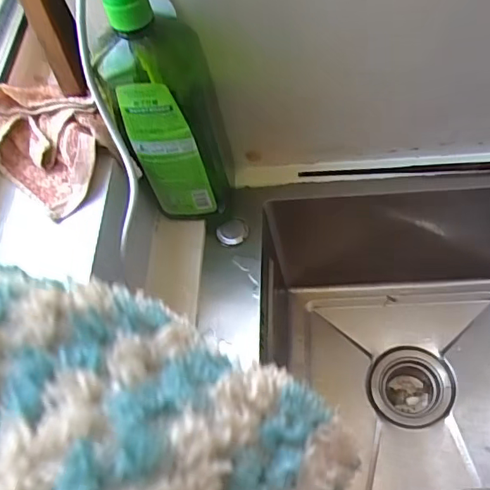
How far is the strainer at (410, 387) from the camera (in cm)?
71.7
